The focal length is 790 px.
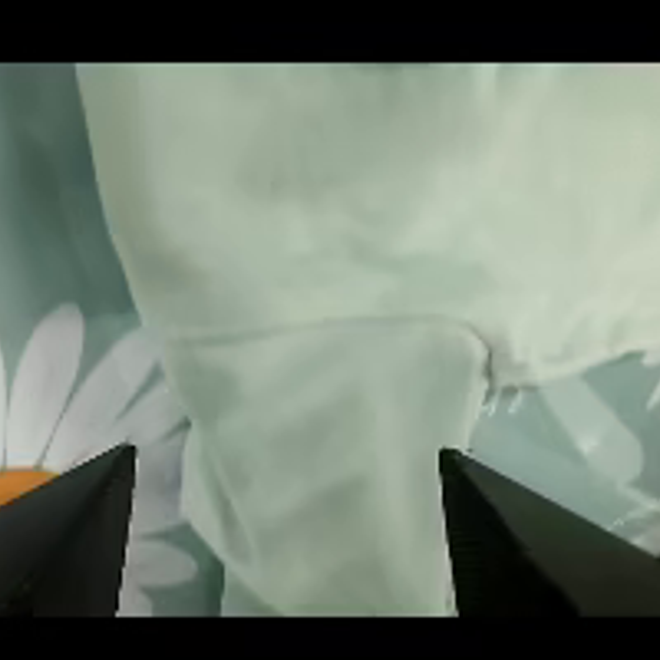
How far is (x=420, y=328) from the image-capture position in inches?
9.95

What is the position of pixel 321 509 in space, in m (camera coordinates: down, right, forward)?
(0.060, -0.003, 0.262)

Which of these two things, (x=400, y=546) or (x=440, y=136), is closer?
(x=440, y=136)

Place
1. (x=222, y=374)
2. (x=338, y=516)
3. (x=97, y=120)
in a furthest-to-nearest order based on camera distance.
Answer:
1. (x=338, y=516)
2. (x=222, y=374)
3. (x=97, y=120)

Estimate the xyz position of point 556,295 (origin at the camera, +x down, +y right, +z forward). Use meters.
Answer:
(-0.012, 0.081, 0.289)

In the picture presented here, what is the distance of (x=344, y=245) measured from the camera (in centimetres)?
22.0

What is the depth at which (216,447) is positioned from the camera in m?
0.222

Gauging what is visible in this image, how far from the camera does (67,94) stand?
160mm

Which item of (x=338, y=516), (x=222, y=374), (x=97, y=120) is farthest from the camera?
(x=338, y=516)

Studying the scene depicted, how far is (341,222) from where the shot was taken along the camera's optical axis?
216mm

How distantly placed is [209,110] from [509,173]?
4.19 inches

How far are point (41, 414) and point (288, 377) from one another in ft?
0.233

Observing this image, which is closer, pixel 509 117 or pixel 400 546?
pixel 509 117

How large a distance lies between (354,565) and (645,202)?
170 millimetres

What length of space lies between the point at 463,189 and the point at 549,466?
153 millimetres

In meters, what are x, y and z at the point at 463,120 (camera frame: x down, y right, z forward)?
(-0.059, 0.038, 0.227)

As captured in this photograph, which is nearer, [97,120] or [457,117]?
[97,120]

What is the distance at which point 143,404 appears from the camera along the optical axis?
0.202m

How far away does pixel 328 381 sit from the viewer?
238 millimetres

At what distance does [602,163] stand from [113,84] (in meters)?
0.174

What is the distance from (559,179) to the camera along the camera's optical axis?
0.263 metres

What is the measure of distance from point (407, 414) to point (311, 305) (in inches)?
2.58

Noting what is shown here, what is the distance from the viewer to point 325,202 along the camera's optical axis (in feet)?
0.689
